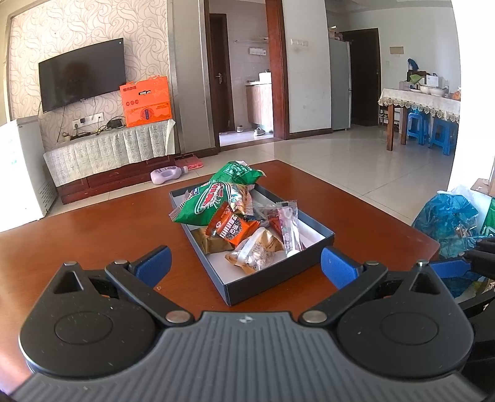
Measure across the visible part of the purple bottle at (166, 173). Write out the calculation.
Actual size ≈ 27.7 cm
Endpoints: (150, 178), (182, 170)
Size in the image = √((182 − 150)² + (178 − 170)²) = 33 px
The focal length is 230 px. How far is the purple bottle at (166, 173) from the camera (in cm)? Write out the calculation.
Depth = focal length × actual size / size in the image = 230 × 27.7 / 33 = 193.1 cm
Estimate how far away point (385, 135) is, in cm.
300.1
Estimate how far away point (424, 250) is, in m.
0.281
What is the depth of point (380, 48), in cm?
316.6
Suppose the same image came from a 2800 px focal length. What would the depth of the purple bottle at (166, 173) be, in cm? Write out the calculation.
Depth = focal length × actual size / size in the image = 2800 × 27.7 / 33 = 2350.3 cm
